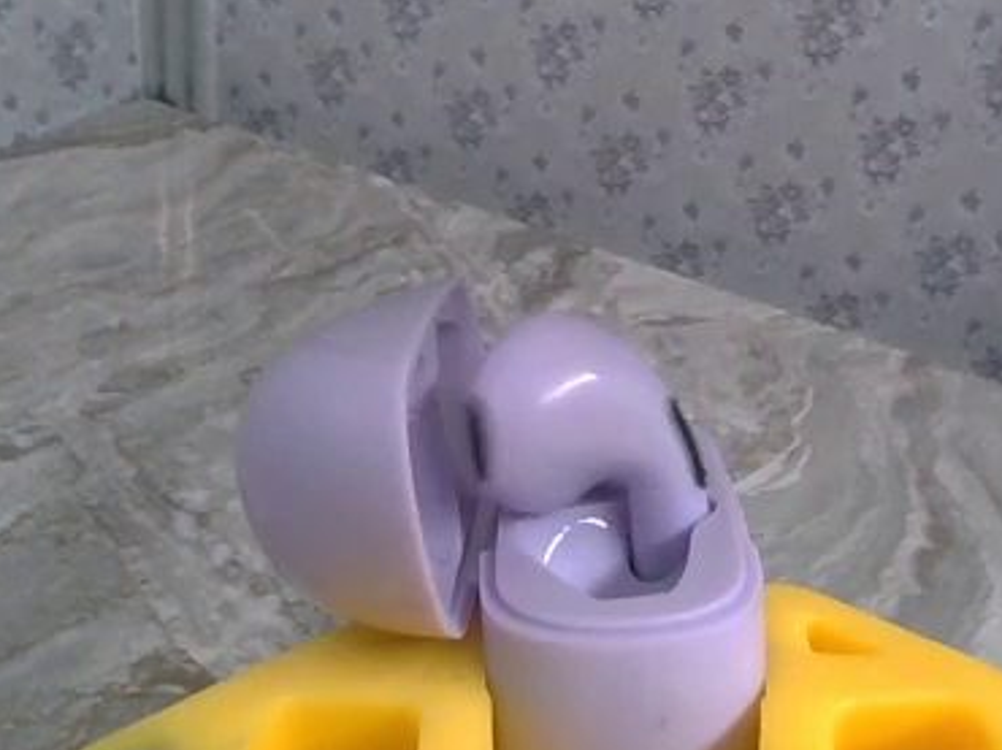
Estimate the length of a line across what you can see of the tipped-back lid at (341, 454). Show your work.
True span ≈ 1.7 cm
Edge pixels: (239, 450), (469, 460)
Span in the image = sqrt((469 - 239)^2 + (460 - 450)^2) = 230 px
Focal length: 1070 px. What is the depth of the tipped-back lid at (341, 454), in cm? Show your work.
Depth = focal length * true span / span in the image = 1070 * 1.7 / 230 = 7.9 cm
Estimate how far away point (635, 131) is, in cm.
73.5
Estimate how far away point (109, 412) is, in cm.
48.3
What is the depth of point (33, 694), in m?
0.356
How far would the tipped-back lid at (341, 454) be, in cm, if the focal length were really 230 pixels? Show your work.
Depth = focal length * true span / span in the image = 230 * 1.7 / 230 = 1.7 cm
